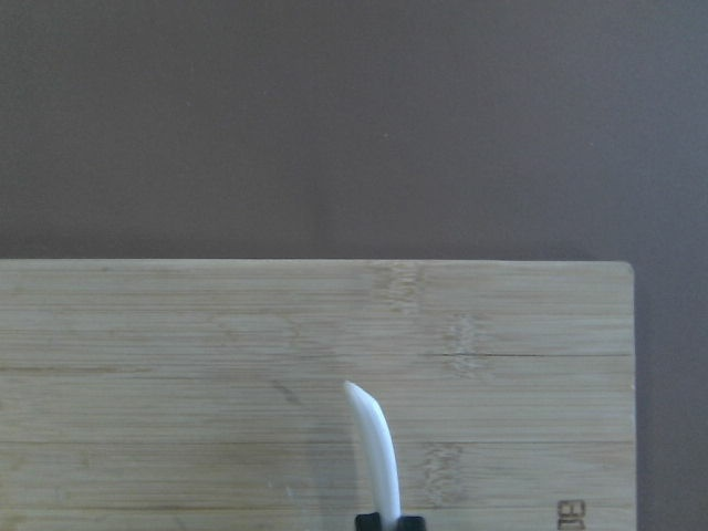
The estimated depth of pixel (82, 218) from the camera is twenty centimetres.
As far as I can tell, pixel (280, 343) is eighteen centimetres from the camera.
The camera's distance to pixel (252, 384) comes out to eighteen centimetres.
The depth of pixel (316, 274) is nineteen centimetres.
Pixel (38, 178) has a depth from the camera of twenty centimetres.
